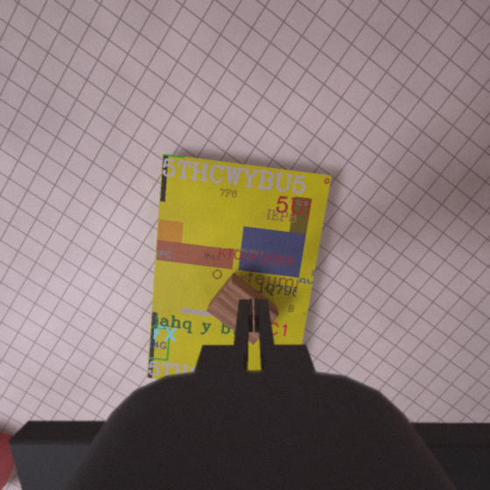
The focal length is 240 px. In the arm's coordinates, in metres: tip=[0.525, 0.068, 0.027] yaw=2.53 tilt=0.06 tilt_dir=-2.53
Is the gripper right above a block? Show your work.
Block: at (229, 304)
Going straight down, the gripper lands at: (251, 278)
Offset right in the picture ≈ -0.017 m
Offset up in the picture ≈ -0.013 m
Picture right, in the arm's axes = (cos(yaw), sin(yaw)) = (cos(2.53), sin(2.53)) = (-0.819, 0.574)
Picture up, in the arm's axes = (-sin(yaw), cos(yaw)) = (-0.574, -0.819)
Move = offset right · picture right + offset up · picture up = -0.017 · (-0.819, 0.574) + (-0.013) · (-0.574, -0.819) = (0.021, 0.001) m
Goal = tip + move = (0.525, 0.068) + (0.021, 0.001) = (0.546, 0.069) m
Length of the move = √(0.021² + 0.001²) = 0.021 m
Lined up (within 0.02 m)? 0.021 ≥ 0.02, so no
